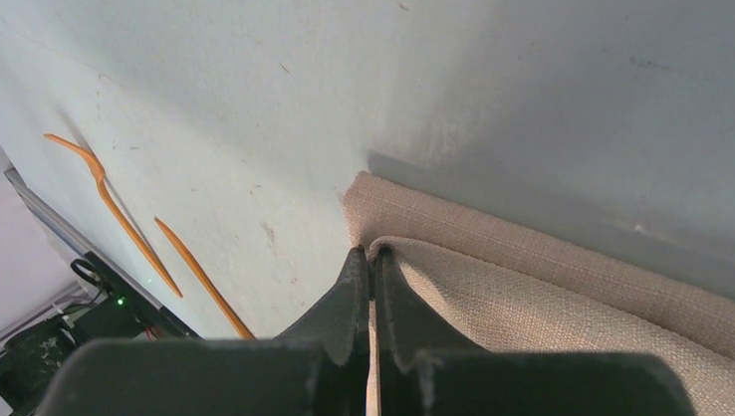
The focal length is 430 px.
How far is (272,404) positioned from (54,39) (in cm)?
31.2

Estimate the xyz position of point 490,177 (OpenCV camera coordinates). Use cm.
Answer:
(3.5, -0.9, 12.2)

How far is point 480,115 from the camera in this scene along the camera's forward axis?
11.3 cm

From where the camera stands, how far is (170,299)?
449mm

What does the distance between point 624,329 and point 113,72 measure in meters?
0.26

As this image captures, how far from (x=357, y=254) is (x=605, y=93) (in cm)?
7.9

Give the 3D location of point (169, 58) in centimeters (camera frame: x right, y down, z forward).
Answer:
(-8.7, -6.6, 19.1)

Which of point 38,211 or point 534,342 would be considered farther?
point 38,211

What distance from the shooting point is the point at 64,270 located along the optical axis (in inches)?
32.55

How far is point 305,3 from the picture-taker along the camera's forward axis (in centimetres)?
12.8

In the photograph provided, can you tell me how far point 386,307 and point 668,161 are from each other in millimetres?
69

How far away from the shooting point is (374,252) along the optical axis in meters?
0.14

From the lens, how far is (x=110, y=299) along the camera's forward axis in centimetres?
54.0

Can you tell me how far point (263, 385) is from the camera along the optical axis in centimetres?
3.1

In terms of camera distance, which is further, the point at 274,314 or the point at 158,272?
the point at 158,272

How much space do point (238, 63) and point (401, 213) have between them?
0.09 meters

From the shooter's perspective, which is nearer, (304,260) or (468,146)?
(468,146)

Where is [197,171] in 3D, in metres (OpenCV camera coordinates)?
(-0.093, -0.020, 0.238)

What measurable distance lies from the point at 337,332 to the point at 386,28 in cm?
8.2

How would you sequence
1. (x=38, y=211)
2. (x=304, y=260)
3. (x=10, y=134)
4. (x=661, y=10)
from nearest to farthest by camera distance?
1. (x=661, y=10)
2. (x=304, y=260)
3. (x=10, y=134)
4. (x=38, y=211)

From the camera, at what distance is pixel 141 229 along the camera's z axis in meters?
0.37

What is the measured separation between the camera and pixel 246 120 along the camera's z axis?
181mm

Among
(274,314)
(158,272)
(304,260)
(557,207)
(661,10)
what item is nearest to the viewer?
(661,10)
